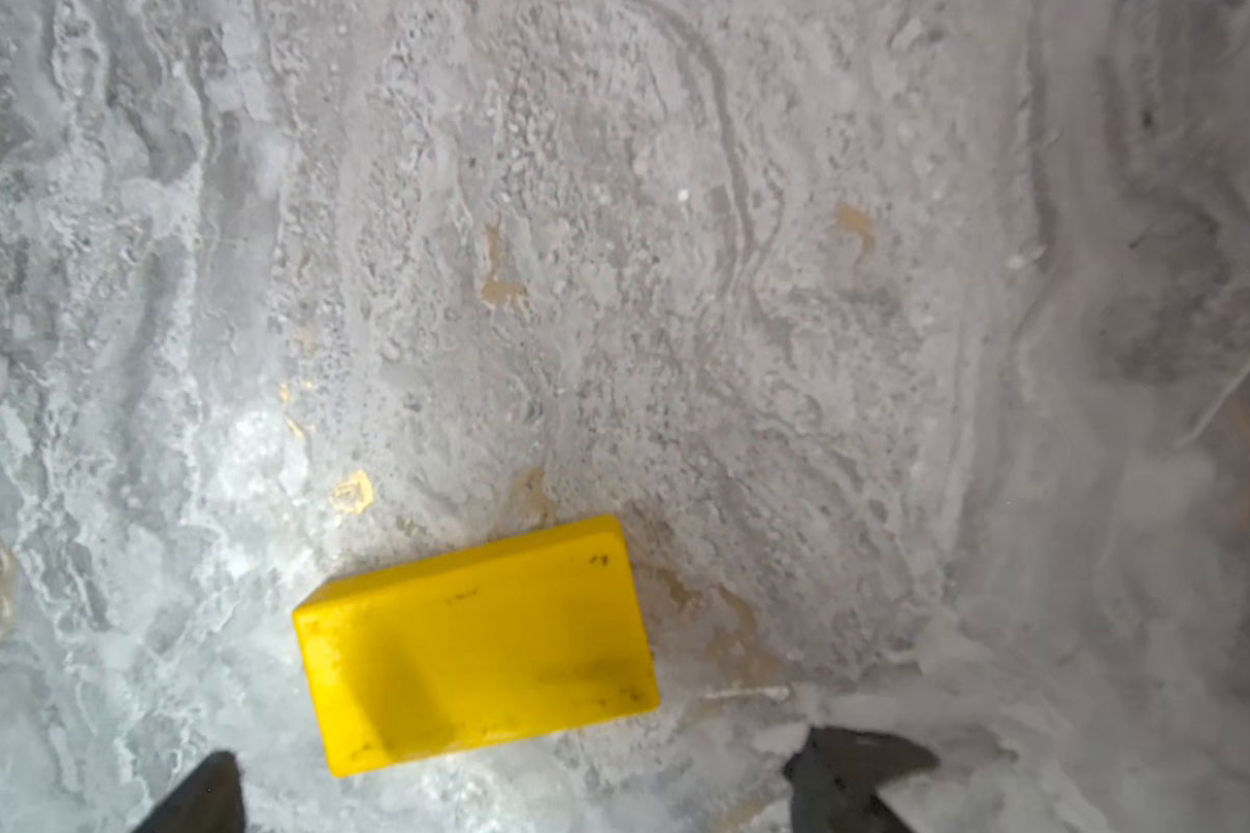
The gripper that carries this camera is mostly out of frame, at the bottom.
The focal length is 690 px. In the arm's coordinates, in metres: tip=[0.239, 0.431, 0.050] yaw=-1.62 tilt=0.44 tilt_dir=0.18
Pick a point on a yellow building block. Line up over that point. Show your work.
Yellow building block: at (480, 639)
Spot straight below the gripper: (542, 717)
Offset right in the picture ≈ -0.012 m
Offset up in the picture ≈ 0.011 m
Picture right, in the arm's axes = (cos(yaw), sin(yaw)) = (cos(-1.62), sin(-1.62)) = (-0.049, -0.999)
Picture up, in the arm's axes = (-sin(yaw), cos(yaw)) = (0.999, -0.049)
Move = offset right × picture right + offset up × picture up = -0.012 × (-0.049, -0.999) + 0.011 × (0.999, -0.049) = (0.012, 0.011) m
Goal = tip + move = (0.239, 0.431) + (0.012, 0.011) = (0.251, 0.442) m
Distance to move = √(0.012² + 0.011²) = 0.016 m
Lined up to begin with (within 0.02 m)? 0.016 < 0.02, so yes
